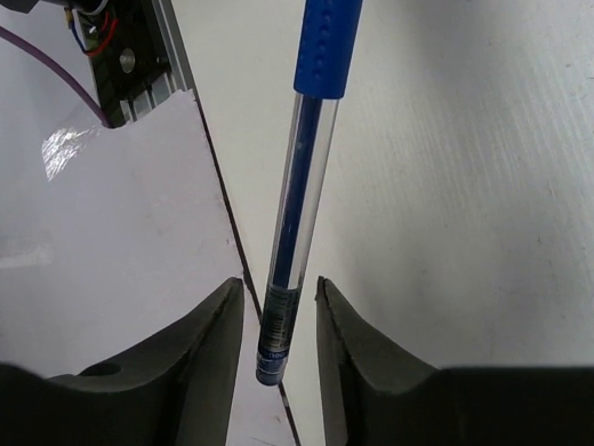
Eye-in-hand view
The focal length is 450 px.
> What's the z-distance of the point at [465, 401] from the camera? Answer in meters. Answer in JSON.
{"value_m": 0.032}
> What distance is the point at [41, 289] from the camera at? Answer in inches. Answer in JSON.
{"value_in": 22.2}
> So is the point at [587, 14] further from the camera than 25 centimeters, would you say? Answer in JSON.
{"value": false}
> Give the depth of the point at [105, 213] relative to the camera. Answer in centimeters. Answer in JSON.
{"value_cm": 44.6}
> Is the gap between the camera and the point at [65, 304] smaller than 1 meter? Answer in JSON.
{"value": true}
